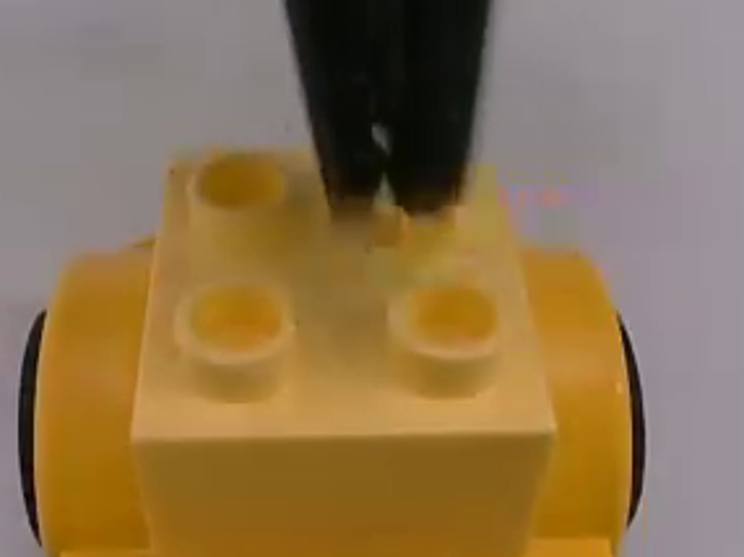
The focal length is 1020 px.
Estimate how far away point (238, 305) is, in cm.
8.5
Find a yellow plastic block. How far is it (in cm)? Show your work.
Position in the image: (344, 394)
Endpoints: (141, 361), (542, 361)
Apparent size = 542 - 141 = 401 px
Physical size ≈ 3.3 cm
Depth = focal length · physical size / apparent size = 1020 · 3.3 / 401 = 8.4 cm
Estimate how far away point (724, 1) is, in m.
0.198
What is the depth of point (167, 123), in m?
0.167
